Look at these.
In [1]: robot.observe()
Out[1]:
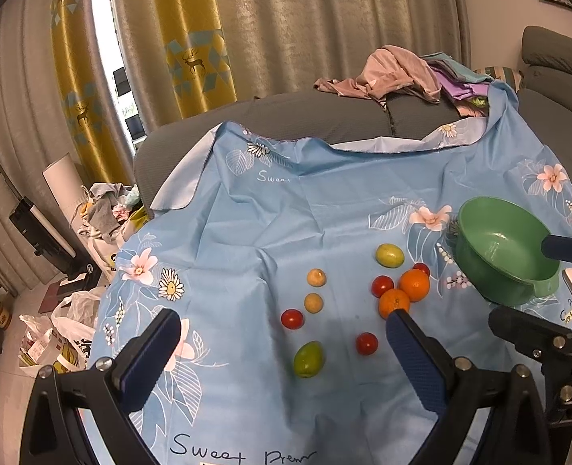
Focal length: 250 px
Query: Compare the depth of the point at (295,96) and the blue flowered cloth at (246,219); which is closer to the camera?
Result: The blue flowered cloth at (246,219).
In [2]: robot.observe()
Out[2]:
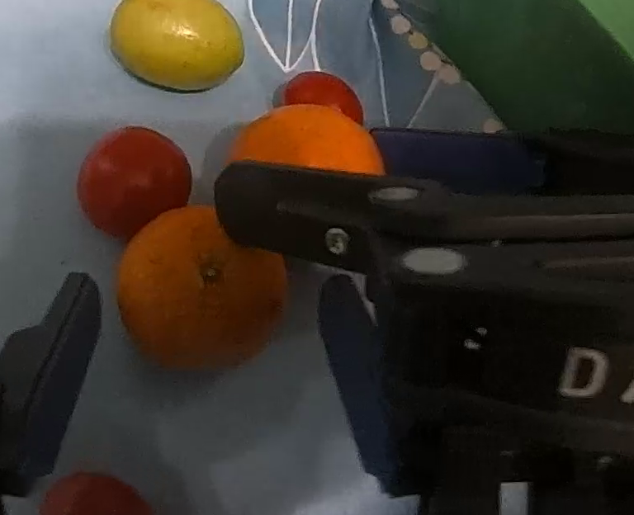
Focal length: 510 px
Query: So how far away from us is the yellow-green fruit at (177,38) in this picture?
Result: 0.145 metres.
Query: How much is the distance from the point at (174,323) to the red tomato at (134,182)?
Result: 0.041 metres.
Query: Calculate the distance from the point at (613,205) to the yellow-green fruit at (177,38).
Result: 0.133 metres.
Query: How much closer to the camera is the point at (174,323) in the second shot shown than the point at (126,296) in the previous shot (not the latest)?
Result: 0.261 metres.
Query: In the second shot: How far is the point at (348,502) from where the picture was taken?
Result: 0.133 metres.
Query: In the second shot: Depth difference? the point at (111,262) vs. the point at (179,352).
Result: 0.025 metres.
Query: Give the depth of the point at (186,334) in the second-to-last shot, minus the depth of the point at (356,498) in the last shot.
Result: 0.183 metres.
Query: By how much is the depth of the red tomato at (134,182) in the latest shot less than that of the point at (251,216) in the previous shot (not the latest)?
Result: 0.398 metres.
